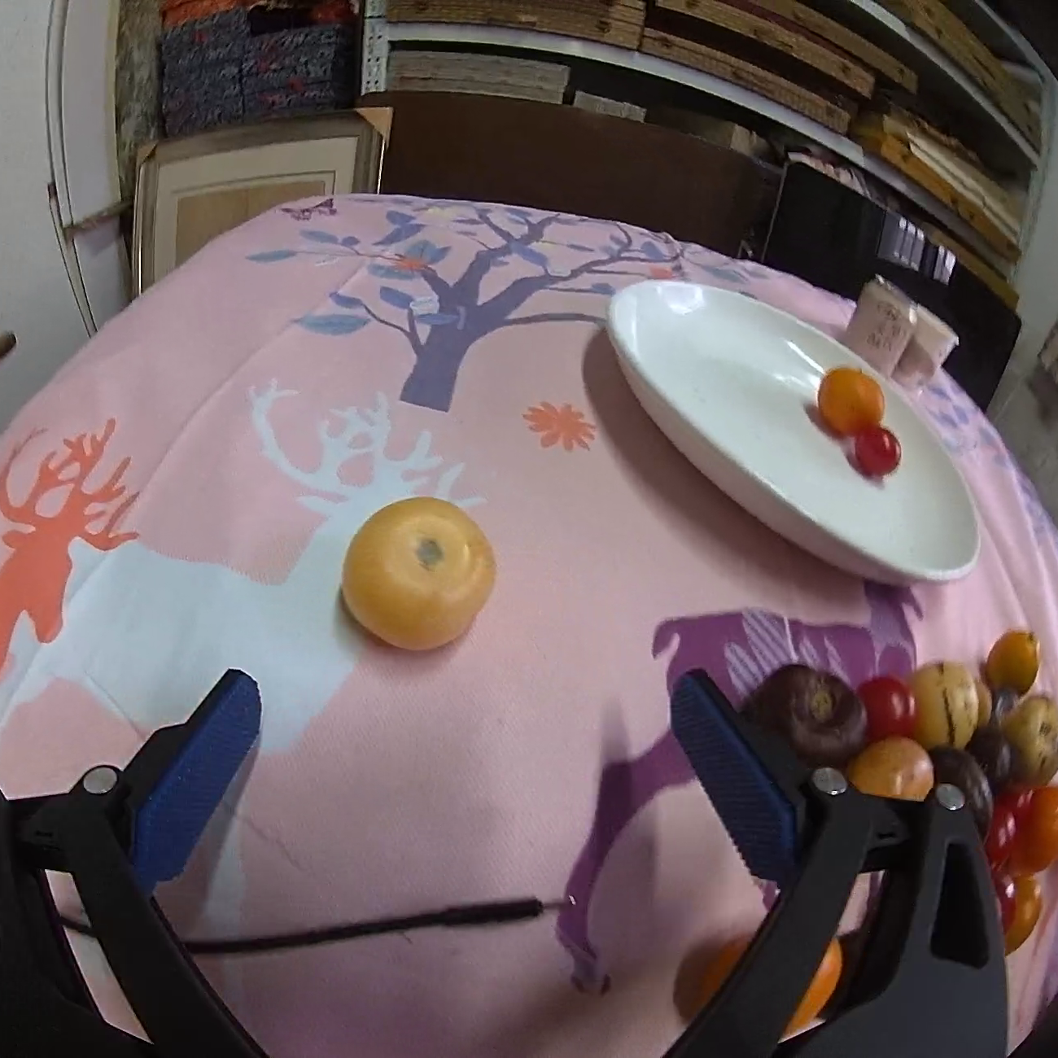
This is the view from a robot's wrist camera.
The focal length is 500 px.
For the quickest grab of the white plate near (731, 455), should the gripper parked at the right or left edge of the picture be used? right
Suppose the lens faces north horizontally: is the white plate near (731, 455) more to the west or east of the image centre? east
